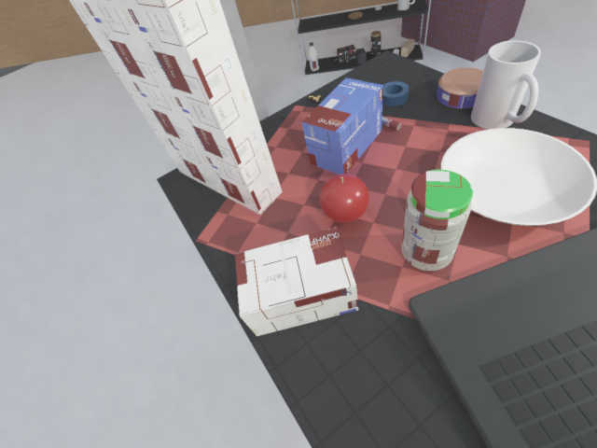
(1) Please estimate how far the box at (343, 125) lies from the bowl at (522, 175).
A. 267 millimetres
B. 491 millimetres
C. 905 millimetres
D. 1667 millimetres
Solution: A
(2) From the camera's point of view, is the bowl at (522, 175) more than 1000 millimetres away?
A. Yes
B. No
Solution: B
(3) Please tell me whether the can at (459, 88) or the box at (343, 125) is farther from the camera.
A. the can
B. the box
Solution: A
